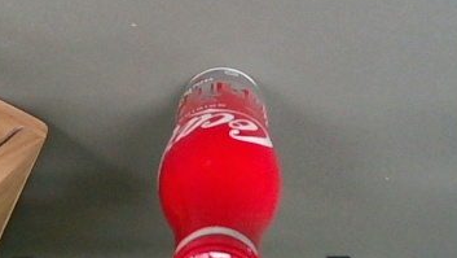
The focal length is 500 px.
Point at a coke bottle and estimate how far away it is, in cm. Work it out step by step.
Pixel: (219, 179)
Opposite edges: (162, 207), (276, 207)
Apparent size = 276 - 162 = 114 px
Physical size ≈ 4.3 cm
Depth = focal length · physical size / apparent size = 500 · 4.3 / 114 = 18.9 cm
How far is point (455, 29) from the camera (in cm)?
29.9
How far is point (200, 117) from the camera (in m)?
0.22
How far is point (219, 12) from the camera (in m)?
0.30
